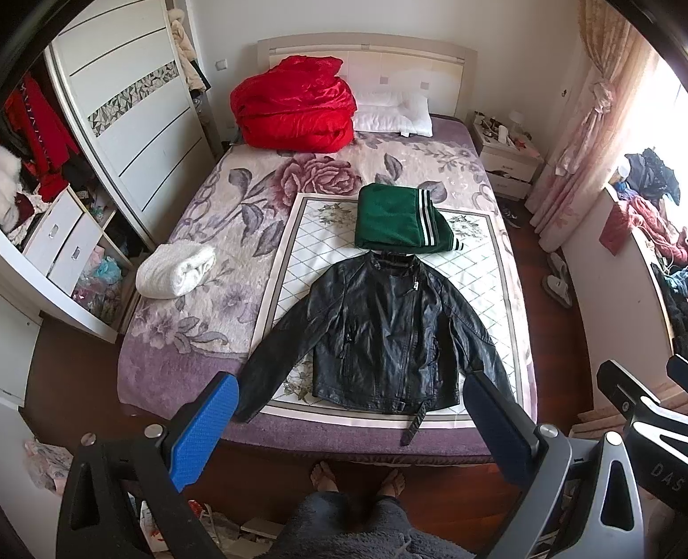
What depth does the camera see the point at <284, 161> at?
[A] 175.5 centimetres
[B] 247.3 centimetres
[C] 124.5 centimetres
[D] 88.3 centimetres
[C] 124.5 centimetres
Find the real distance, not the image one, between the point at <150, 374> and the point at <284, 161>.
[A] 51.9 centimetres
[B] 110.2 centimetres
[B] 110.2 centimetres
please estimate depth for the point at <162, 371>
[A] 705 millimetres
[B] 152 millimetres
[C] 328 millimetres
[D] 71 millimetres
[A] 705 millimetres
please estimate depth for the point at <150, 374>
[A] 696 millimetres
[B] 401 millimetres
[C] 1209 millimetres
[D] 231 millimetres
[A] 696 millimetres
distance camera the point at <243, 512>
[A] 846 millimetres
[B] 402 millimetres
[A] 846 millimetres
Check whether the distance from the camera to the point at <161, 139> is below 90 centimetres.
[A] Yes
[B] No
[B] No
